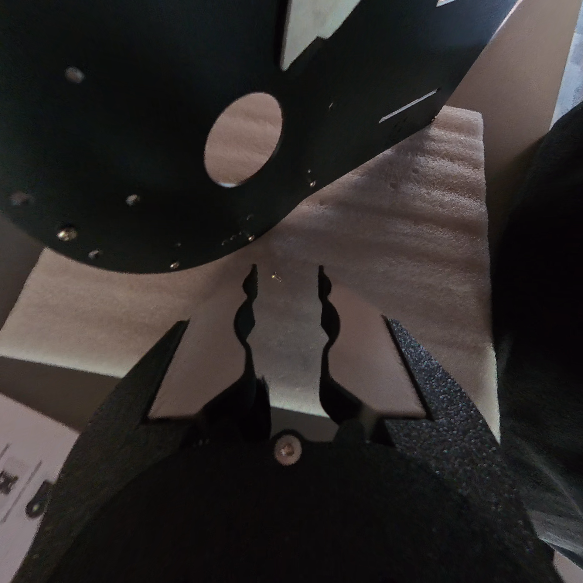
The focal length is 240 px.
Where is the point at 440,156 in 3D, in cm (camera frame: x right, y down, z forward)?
(13.0, -11.8, 21.3)

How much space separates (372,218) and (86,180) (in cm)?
17.2

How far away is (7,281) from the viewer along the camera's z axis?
6.24 inches

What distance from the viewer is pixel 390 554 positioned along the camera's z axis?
0.127ft

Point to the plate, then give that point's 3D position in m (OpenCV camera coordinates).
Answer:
[126,126], at (-0.046, -0.046, 0.068)

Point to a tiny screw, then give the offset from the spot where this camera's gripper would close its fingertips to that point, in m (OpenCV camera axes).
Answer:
(277,277), offset (-0.010, 0.005, 0.018)

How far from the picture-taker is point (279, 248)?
17.7cm

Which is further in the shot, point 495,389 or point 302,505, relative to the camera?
point 495,389

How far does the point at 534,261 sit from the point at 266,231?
18.4 centimetres

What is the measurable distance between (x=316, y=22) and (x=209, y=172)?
0.462 ft

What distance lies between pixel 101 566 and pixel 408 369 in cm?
7.6

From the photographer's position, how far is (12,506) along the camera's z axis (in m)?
0.128

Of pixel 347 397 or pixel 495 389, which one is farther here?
pixel 495 389

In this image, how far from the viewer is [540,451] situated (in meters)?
0.162

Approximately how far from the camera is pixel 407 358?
0.077 m

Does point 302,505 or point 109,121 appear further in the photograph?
point 109,121

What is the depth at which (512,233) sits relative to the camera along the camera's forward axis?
189 millimetres

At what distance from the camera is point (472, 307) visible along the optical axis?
0.176 metres

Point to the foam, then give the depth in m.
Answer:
[394,252], 0.183 m

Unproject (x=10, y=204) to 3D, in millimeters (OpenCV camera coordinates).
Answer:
(-75, -23, 65)
